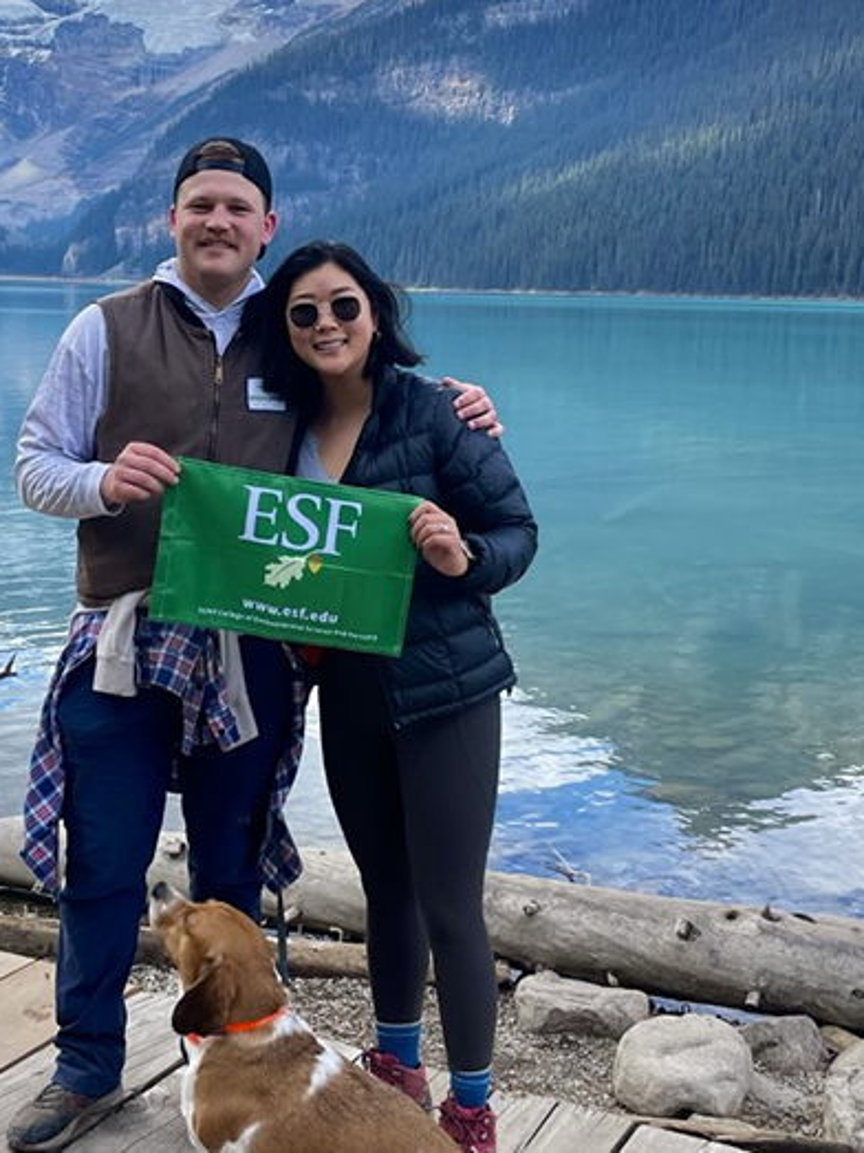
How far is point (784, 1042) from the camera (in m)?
5.41
